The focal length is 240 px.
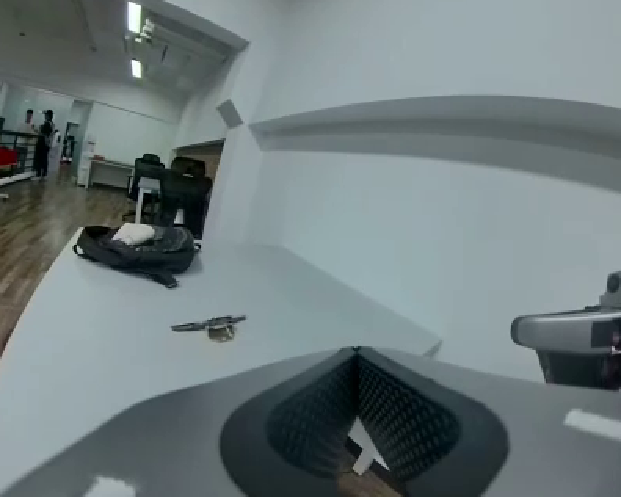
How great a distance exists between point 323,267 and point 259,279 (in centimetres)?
38.1

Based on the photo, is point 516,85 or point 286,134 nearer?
point 516,85

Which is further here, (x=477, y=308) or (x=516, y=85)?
(x=477, y=308)

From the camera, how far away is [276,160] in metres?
1.57

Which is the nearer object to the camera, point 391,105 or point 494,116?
point 494,116

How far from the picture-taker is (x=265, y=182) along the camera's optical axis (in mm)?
1658

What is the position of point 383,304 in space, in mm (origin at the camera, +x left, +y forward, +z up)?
(-275, 869, -221)

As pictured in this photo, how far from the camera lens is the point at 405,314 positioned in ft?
2.61

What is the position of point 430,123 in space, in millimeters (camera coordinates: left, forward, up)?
(-430, 730, 469)

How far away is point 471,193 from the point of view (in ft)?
2.03

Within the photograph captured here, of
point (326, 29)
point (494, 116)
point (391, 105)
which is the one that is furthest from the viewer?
point (326, 29)

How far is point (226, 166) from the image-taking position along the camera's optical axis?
1.81 meters

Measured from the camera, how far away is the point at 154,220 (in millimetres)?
2386

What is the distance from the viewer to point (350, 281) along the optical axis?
3.308ft

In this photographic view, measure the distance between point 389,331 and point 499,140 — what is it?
0.70 m

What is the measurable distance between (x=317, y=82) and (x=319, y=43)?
330 millimetres

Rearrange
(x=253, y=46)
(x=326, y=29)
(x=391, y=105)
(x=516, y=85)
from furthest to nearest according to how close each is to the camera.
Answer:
(x=253, y=46) → (x=326, y=29) → (x=391, y=105) → (x=516, y=85)

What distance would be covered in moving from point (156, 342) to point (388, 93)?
969 mm

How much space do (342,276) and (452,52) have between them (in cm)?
96.1

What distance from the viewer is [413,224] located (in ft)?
2.57

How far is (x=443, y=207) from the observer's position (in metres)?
0.69

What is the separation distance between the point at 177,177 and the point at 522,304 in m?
2.61

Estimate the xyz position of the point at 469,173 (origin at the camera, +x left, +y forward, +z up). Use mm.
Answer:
(-502, 623, 242)
